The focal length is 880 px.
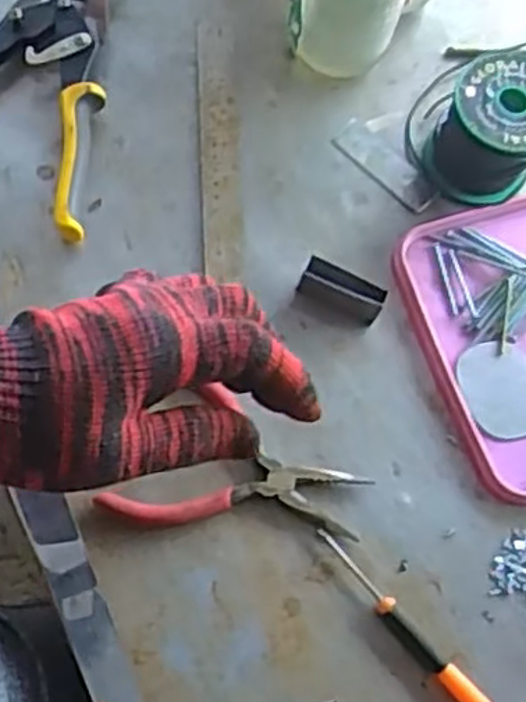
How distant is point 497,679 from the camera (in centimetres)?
49.7

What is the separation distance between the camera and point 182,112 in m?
0.603

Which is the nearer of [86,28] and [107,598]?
[107,598]

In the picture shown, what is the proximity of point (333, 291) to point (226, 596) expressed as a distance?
0.199 m

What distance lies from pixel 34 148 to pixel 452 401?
1.044 feet

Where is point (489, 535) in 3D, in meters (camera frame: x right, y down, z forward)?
(0.131, 0.108, 0.524)

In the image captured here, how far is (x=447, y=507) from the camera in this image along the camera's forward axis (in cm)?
52.9

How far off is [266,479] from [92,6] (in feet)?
1.141

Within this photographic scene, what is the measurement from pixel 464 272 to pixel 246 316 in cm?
25.3

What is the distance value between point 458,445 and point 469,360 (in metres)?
0.055

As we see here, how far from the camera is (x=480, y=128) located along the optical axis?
55.3 cm

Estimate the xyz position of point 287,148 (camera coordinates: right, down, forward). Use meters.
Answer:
(0.015, -0.135, 0.600)

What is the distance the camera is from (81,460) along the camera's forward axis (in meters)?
0.338

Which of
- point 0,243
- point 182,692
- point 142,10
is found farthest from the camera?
point 142,10

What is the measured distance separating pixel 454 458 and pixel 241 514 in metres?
0.133

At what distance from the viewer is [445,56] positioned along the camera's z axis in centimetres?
64.8

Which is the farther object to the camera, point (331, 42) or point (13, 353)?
point (331, 42)

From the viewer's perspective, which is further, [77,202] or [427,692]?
[77,202]

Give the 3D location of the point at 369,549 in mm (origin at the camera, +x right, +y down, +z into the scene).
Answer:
(61, 114, 512)

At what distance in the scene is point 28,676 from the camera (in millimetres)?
482

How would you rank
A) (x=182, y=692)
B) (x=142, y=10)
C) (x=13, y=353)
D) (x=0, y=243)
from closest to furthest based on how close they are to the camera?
1. (x=13, y=353)
2. (x=182, y=692)
3. (x=0, y=243)
4. (x=142, y=10)

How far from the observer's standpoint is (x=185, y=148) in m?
0.595

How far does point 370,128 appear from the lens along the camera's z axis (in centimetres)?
62.1
